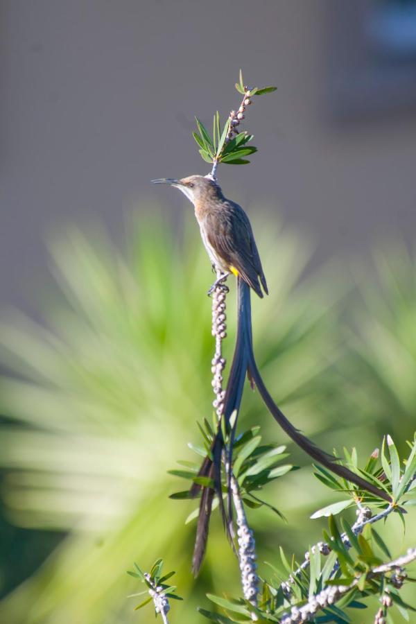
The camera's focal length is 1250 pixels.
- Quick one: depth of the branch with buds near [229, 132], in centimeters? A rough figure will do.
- Roughly 131 cm.
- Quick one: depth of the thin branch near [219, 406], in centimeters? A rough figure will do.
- Roughly 119 cm.
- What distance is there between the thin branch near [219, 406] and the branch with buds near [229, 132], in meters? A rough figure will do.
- I'd say 0.30 m.
